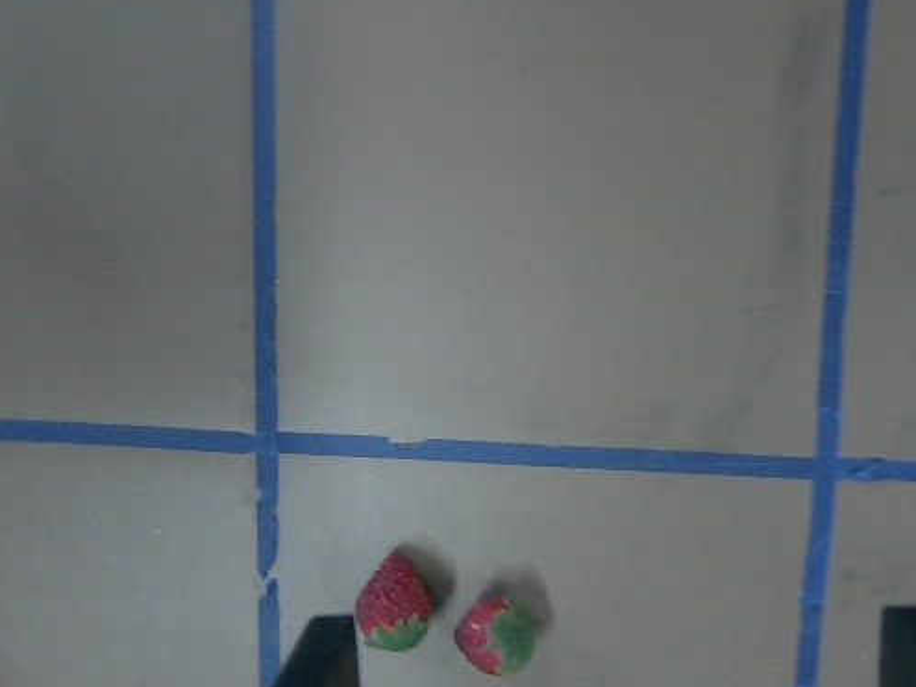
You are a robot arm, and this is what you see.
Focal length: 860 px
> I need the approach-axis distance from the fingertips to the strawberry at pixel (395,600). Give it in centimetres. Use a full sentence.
Only counting the approach direction, the strawberry at pixel (395,600) is forward of the fingertip plane by 19.2 centimetres.
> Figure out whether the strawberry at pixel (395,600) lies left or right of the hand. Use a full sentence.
To reach the strawberry at pixel (395,600), the hand has to go left.
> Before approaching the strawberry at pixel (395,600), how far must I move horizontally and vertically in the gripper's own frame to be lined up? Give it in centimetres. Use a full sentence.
The alignment correction needed for the strawberry at pixel (395,600) in gripper coordinates is 7.9 centimetres left and 8.0 centimetres down.
